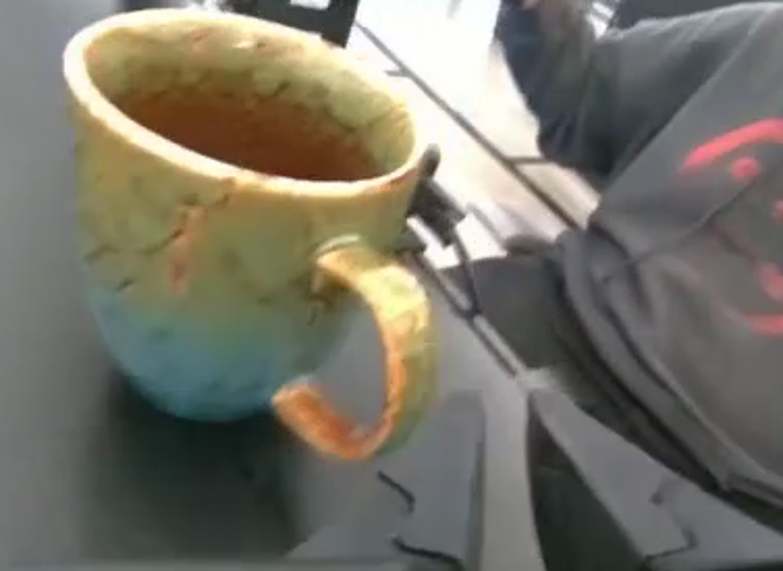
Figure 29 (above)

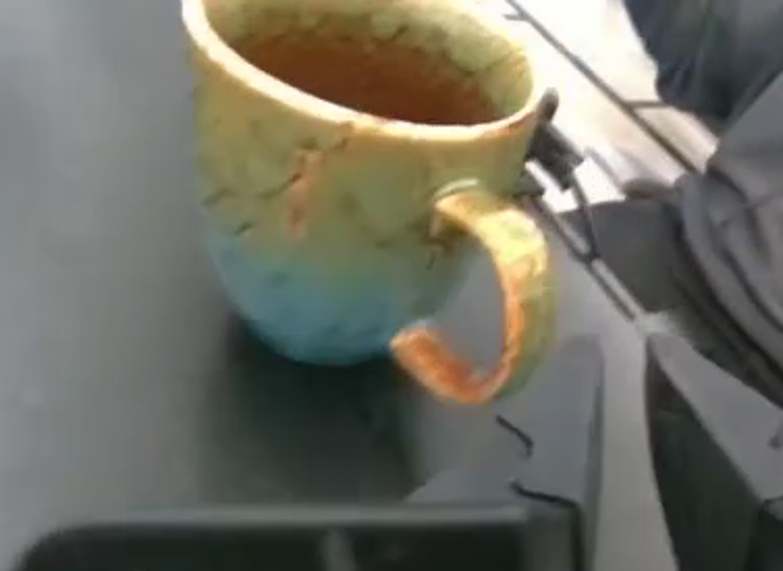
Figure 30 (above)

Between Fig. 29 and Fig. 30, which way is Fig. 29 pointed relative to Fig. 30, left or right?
right
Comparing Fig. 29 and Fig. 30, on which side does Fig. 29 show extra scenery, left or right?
right
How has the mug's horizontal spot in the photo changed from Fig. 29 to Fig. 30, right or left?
right
